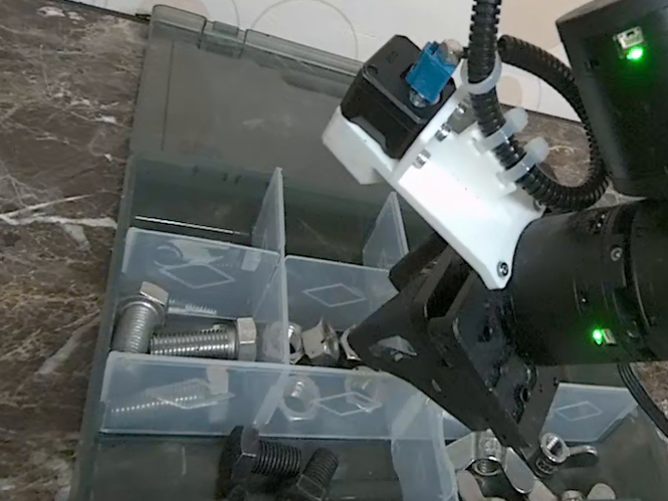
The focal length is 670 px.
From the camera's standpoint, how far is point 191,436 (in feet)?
1.162

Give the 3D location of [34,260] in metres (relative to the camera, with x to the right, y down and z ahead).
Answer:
(-0.147, 0.001, 0.391)

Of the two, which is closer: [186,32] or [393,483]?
[393,483]

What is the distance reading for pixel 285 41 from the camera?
1.908 ft

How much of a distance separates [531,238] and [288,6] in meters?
0.421

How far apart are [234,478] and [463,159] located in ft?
0.574

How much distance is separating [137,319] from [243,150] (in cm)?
17.3

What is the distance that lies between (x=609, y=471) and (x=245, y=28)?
1.363 feet

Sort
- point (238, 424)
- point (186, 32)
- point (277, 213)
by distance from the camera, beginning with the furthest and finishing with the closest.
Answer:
point (186, 32) → point (277, 213) → point (238, 424)

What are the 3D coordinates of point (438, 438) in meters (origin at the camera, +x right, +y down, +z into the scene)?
(0.052, 0.081, 0.328)

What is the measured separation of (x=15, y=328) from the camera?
365mm

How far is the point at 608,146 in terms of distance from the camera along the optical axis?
0.200 m

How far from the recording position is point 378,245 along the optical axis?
0.436m

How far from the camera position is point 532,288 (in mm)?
249

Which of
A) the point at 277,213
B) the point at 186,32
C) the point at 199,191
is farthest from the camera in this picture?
the point at 186,32

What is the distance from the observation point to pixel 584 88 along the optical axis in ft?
0.648

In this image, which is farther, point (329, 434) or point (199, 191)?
point (199, 191)

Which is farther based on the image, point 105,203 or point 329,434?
point 105,203

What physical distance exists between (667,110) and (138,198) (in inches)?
12.14

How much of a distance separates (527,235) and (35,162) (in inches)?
11.87

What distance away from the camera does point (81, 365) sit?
36.4 centimetres

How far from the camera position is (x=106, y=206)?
0.428 m

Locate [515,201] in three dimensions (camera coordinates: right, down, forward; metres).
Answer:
(0.074, -0.019, 0.265)
